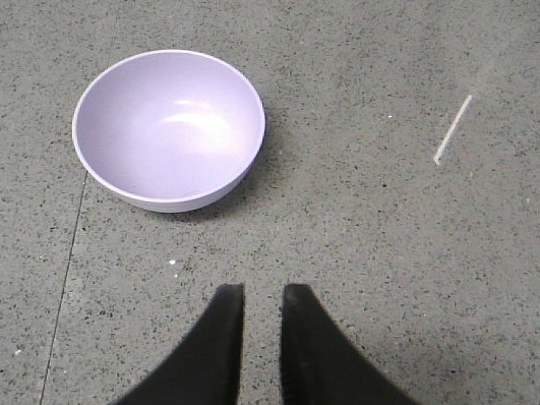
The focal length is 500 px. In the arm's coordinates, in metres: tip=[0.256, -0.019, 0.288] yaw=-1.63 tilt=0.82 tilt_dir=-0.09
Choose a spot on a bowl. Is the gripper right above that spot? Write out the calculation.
Bowl: at (169, 124)
Going straight down, the gripper lands at: (245, 395)
Error right in the image ≈ -0.067 m
Error up in the image ≈ 0.200 m
Image right, in the arm's axes = (cos(yaw), sin(yaw)) = (cos(-1.63), sin(-1.63)) = (-0.059, -0.998)
Image up, in the arm's axes = (-sin(yaw), cos(yaw)) = (0.998, -0.059)
Move = error right × image right + error up × image up = -0.067 × (-0.059, -0.998) + 0.200 × (0.998, -0.059) = (0.204, 0.055) m
Target = tip + move = (0.256, -0.019) + (0.204, 0.055) = (0.460, 0.036) m
Length of the move = √(0.204² + 0.055²) = 0.211 m
Lined up (within 0.02 m)? 0.211 ≥ 0.02, so no
